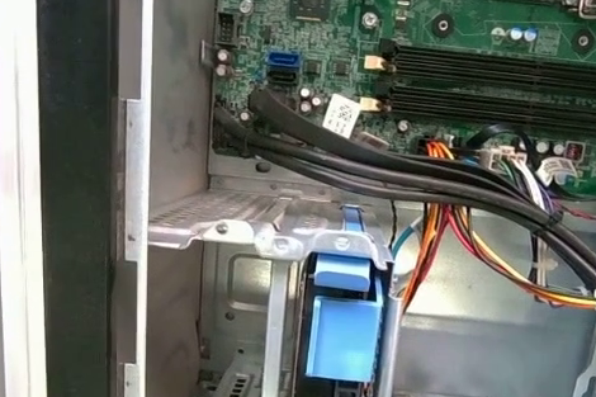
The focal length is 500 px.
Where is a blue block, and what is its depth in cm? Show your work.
Position in the image: (344, 336)
Endpoints: (312, 324), (379, 331)
Size in pixels = √((379 − 312)² + (331 − 324)²) = 67 px
Physical size ≈ 2.1 cm
Depth = focal length × physical size / size in pixels = 500 × 2.1 / 67 = 15.7 cm
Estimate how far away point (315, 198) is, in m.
0.295
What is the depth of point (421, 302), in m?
0.319
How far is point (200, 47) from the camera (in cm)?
25.2
